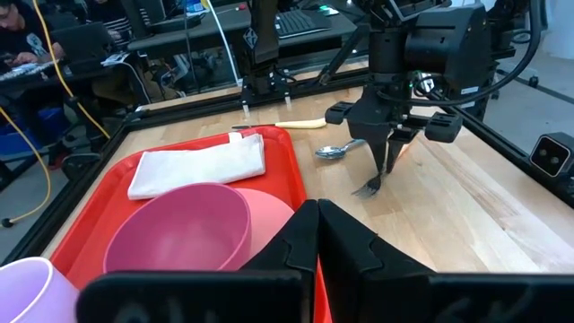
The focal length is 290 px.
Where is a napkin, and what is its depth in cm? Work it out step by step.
Pixel: (221, 164)
Edges: (133, 179), (263, 150)
Span in pixels = sqrt((263 - 133)^2 + (179 - 150)^2) = 133 px
Physical span ≈ 23.5 cm
Depth = focal length * physical span / span in pixels = 290 * 23.5 / 133 = 51.2 cm
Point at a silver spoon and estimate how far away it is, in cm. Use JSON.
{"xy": [329, 152], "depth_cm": 49.5}
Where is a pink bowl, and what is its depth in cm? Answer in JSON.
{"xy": [186, 233], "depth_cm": 35.8}
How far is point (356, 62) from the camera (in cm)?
84.5
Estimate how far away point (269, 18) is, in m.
0.584
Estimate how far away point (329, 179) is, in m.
0.460
